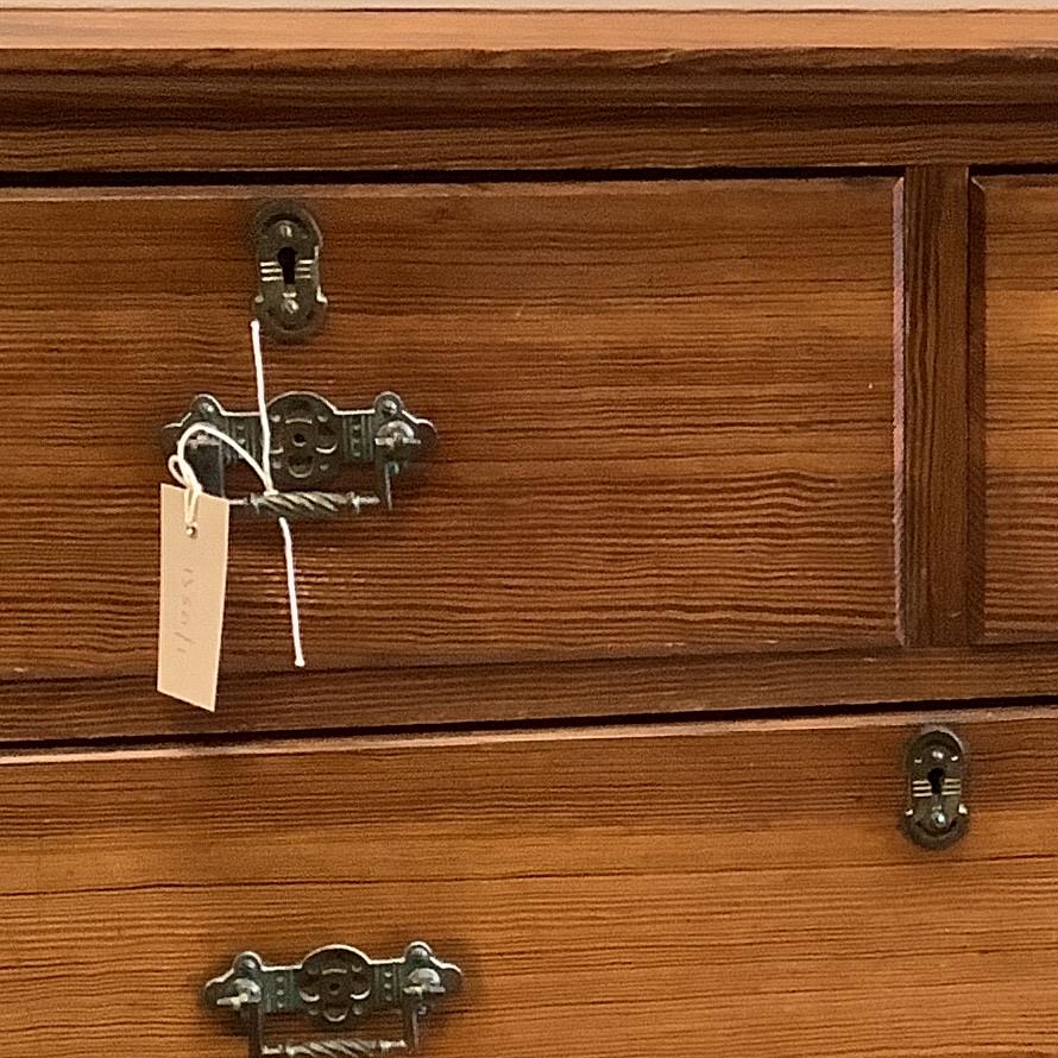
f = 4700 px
Q: need distance the white string on tag located at (269,489) to the drawer front located at (844,957)
Measure in m. A rough figure will do.
A: 0.3 meters
Q: is the camera less than 3.2 meters away from the white string on tag located at (269,489)
Write 1 for yes and 0 for no.
A: 1
Q: Camera-to-drawer front located at (844,957) range in m? A rough figure will do.
A: 2.0 meters
Q: Tell me how far into the scene the ornate metal handle plate located at (301,449) sits, measured from the camera. Measure in m. A rough figure will do.
A: 1.8 meters
Q: Can you tell how far the point at (361,380) is from the camera in m? A rough figure will do.
A: 1.8 meters
